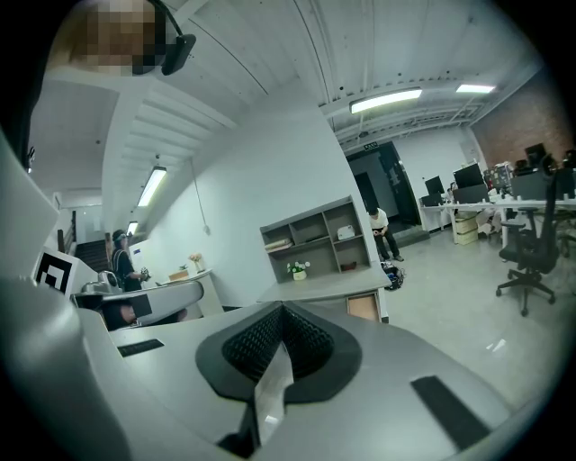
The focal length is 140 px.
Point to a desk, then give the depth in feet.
[329, 287], 2.9 ft

